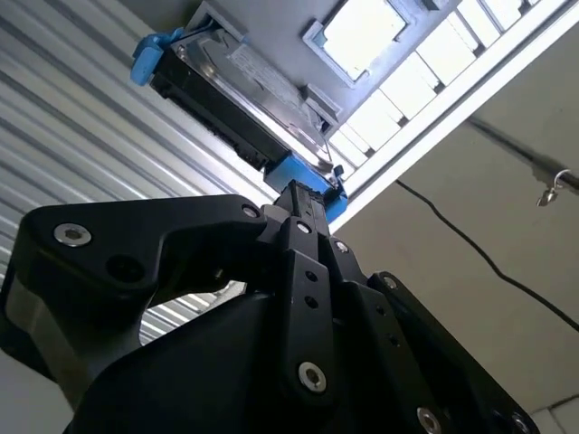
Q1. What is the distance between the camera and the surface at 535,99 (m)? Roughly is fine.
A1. Approx. 0.77 meters

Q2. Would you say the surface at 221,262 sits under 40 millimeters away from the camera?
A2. No

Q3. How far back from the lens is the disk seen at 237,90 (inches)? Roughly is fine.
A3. Approx. 6 inches

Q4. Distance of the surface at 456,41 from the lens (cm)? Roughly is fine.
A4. Approx. 28 centimeters

